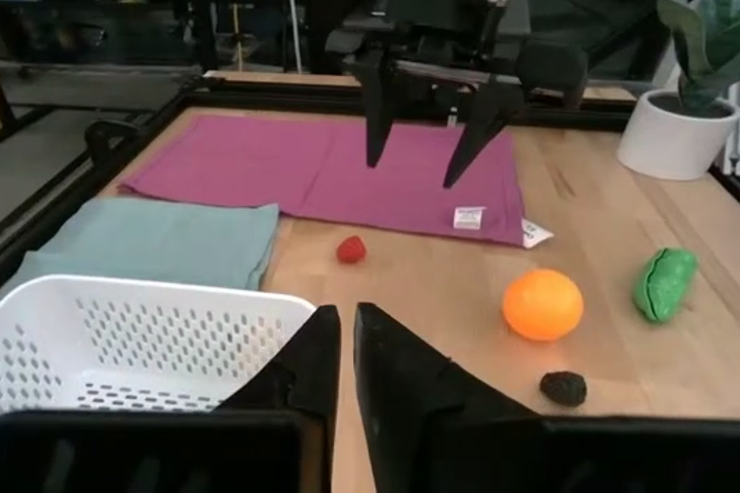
1. To back off from the green pod, should the gripper head right or left in the camera's view?
A) left
B) right
A
2. Would the green pod be right of centre in a horizontally flipped copy of this image?
A) yes
B) no
B
